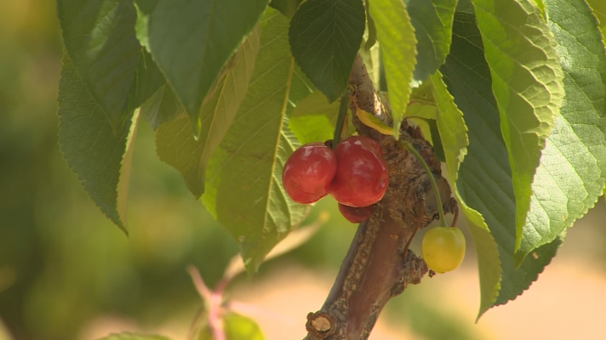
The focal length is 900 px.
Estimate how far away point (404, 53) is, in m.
0.223
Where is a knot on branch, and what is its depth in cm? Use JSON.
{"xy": [409, 272], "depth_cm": 31.4}
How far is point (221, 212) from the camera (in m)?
0.334
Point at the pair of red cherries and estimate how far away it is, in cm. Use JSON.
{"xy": [339, 175], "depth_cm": 28.3}
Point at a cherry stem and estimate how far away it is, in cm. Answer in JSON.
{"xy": [431, 178], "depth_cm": 28.7}
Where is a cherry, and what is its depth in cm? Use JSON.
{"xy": [359, 173], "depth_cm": 27.7}
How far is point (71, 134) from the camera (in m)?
0.276
